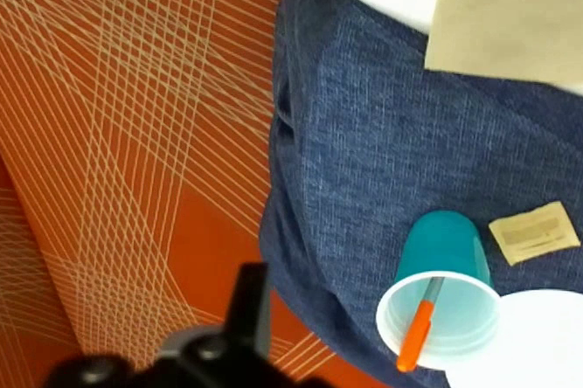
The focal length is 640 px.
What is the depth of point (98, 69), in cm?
82.9
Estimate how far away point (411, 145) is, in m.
0.537
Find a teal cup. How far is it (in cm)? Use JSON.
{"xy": [441, 253], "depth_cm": 48.9}
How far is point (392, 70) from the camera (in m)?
0.500
